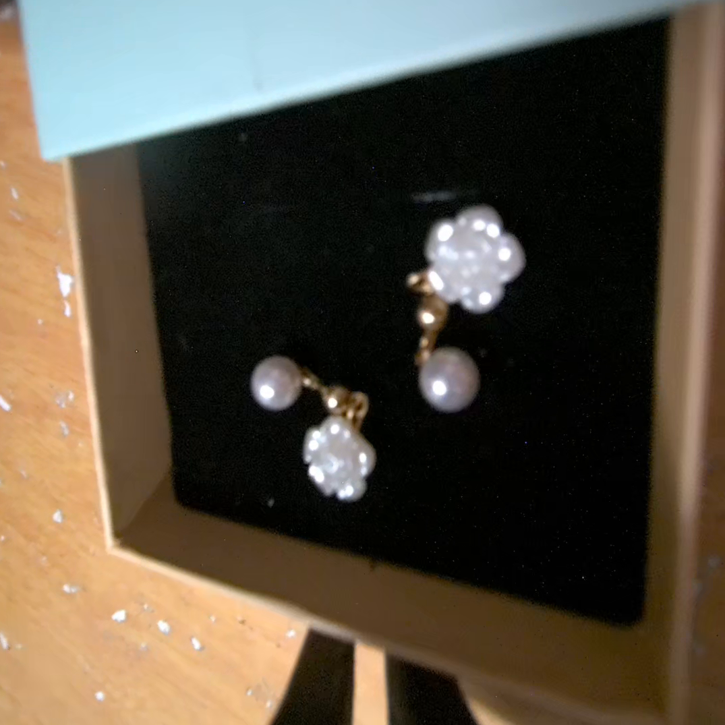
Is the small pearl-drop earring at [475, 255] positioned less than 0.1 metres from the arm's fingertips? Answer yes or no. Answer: Yes.
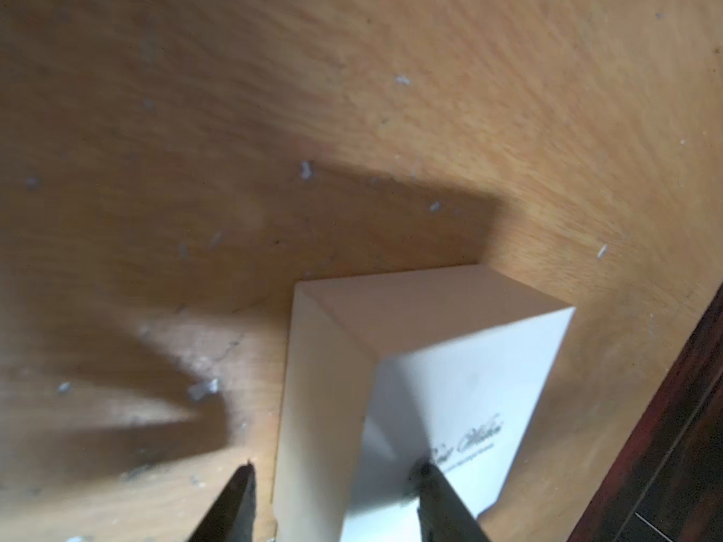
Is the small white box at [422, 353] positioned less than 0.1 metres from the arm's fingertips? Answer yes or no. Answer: Yes.
